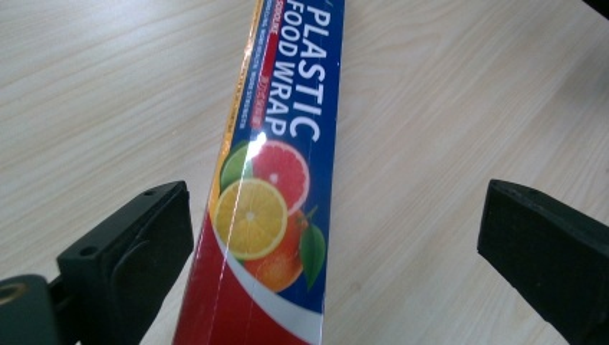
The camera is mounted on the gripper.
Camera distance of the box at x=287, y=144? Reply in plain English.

Looking through the camera, the box at x=287, y=144 is about 134 mm away.

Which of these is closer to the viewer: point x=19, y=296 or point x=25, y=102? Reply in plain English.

Comparing how far point x=19, y=296 and point x=25, y=102 are from the camera, the nearer is point x=19, y=296.

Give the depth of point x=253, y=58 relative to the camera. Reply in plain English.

Point x=253, y=58 appears at a camera distance of 150 mm.

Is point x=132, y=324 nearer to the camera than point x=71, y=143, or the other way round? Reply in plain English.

Point x=71, y=143 and point x=132, y=324 differ in depth, and the closer of them is point x=132, y=324.

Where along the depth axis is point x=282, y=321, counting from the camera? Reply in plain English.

Point x=282, y=321 is at a depth of 108 mm.

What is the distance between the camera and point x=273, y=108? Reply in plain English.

The camera sees point x=273, y=108 at a depth of 139 mm.

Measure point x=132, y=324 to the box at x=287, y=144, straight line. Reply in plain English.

Point x=132, y=324 and the box at x=287, y=144 are 87 mm apart.

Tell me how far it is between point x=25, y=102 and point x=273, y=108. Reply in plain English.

The estimated distance from point x=273, y=108 to point x=25, y=102 is 150 mm.

